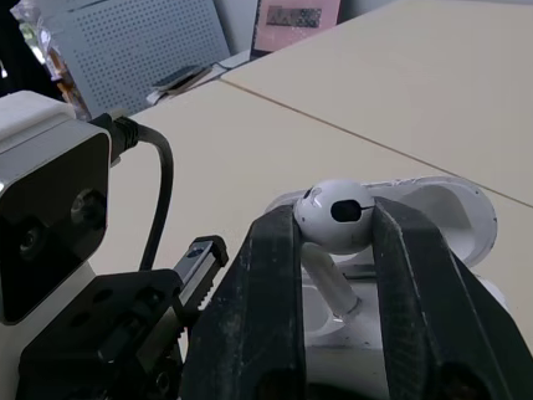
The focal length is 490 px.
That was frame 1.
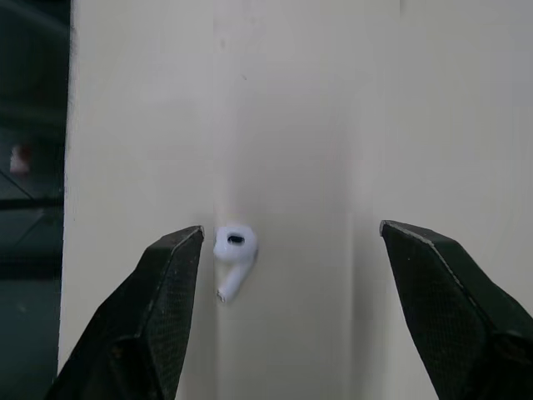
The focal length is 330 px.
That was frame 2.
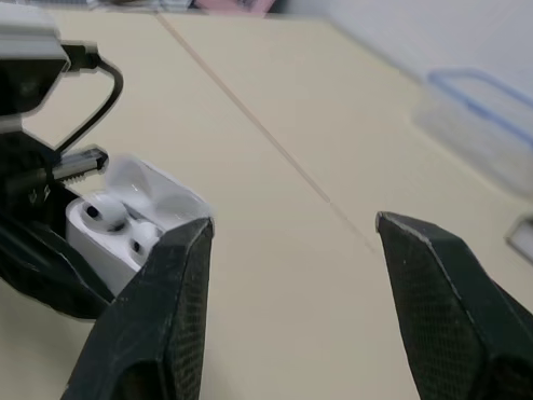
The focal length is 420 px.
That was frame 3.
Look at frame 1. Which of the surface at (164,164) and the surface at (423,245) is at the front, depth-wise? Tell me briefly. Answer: The closer one is the surface at (423,245).
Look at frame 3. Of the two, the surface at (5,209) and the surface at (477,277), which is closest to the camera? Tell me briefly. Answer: It's the surface at (477,277).
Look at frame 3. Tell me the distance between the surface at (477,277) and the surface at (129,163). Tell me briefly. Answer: ~13.1 cm
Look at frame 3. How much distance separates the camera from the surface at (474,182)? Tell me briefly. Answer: It's about 52.4 cm away.
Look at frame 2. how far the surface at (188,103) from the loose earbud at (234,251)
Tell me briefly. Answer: Somewhere around 6.0 cm.
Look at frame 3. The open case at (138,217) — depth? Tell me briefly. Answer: About 16.1 cm from the camera.
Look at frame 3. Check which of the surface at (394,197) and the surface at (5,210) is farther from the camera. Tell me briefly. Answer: The surface at (394,197) is farther.
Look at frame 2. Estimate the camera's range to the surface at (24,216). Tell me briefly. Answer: It's roughly 80.9 cm from the lens.
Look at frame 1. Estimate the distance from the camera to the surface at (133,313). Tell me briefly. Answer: The depth is 12.8 cm.
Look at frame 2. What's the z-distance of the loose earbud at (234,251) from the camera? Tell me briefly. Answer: About 12.8 cm from the camera.
